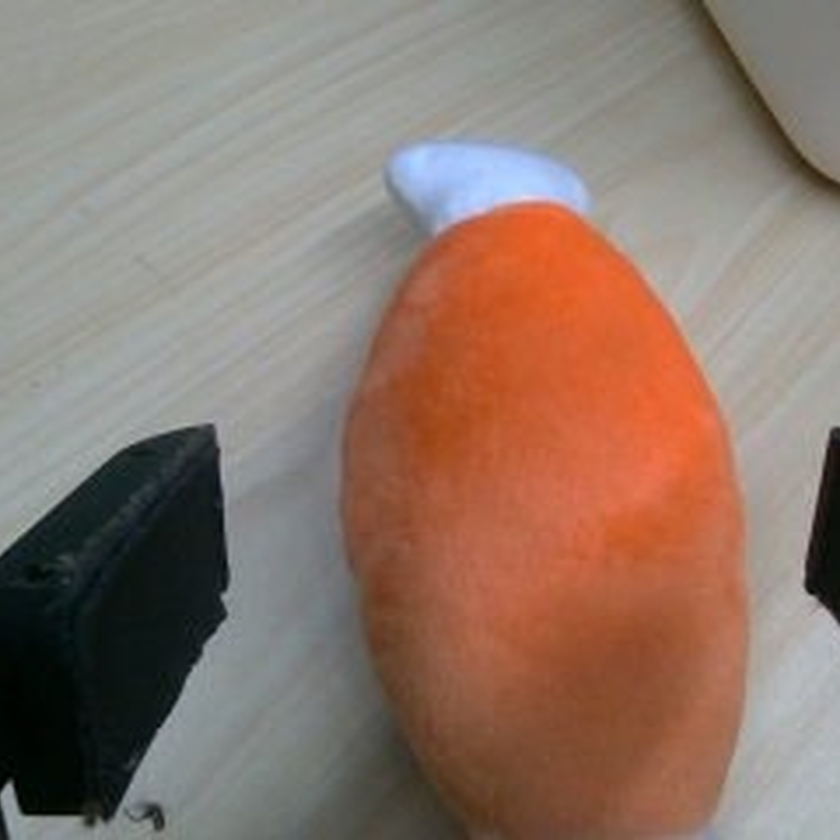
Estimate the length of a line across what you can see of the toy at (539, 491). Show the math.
True size: about 7.2 cm
Endpoints: (344, 491), (740, 491)
Size in the image = 740 - 344 = 396 px
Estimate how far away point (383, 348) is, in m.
0.15
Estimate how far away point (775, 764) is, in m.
0.15
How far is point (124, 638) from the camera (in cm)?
7.0
